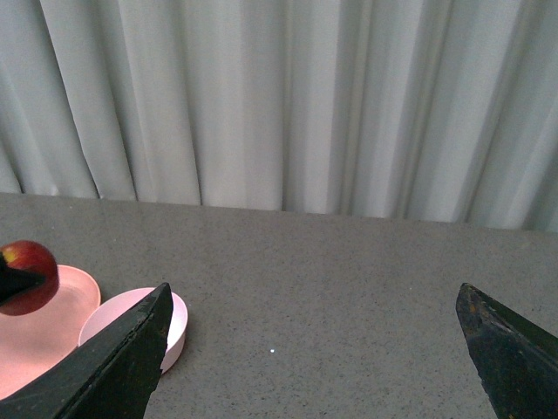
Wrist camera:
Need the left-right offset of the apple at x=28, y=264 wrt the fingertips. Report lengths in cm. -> left by 24.7 centimetres
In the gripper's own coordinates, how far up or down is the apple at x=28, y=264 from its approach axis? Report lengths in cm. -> down by 13.5 centimetres
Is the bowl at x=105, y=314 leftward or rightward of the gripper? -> left
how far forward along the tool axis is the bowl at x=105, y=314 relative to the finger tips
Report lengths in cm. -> 23.5 centimetres
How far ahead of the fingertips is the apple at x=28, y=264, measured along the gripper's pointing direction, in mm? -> 182 millimetres
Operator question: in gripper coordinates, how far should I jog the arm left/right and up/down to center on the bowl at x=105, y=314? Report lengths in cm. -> left by 22.7 centimetres / down by 25.7 centimetres
